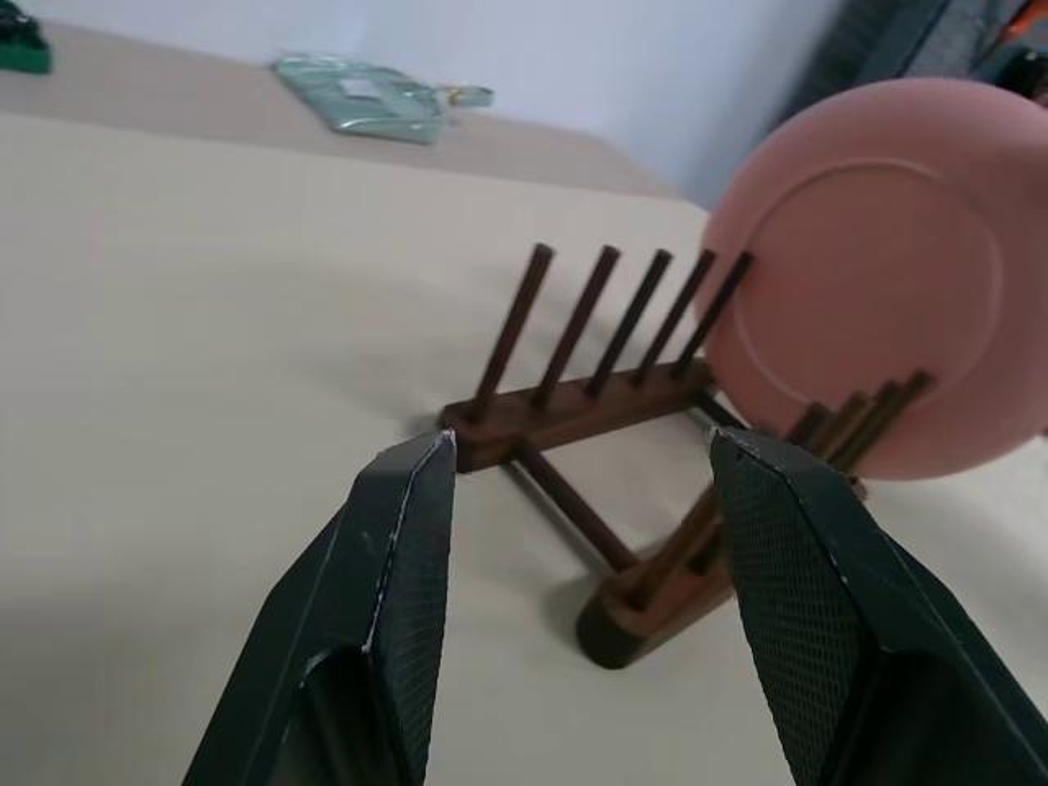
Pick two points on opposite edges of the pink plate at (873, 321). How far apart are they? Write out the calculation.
True size ≈ 17.8 cm
Opposite edges: (873, 85), (873, 475)
Size in the image = 475 − 85 = 390 px
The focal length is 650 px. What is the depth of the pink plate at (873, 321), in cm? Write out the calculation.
Depth = focal length × true size / size in the image = 650 × 17.8 / 390 = 29.7 cm
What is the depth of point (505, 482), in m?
0.262
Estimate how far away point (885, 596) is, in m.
0.064
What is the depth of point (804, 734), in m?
0.071
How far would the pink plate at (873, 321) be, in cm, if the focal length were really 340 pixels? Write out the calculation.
Depth = focal length × true size / size in the image = 340 × 17.8 / 390 = 15.5 cm
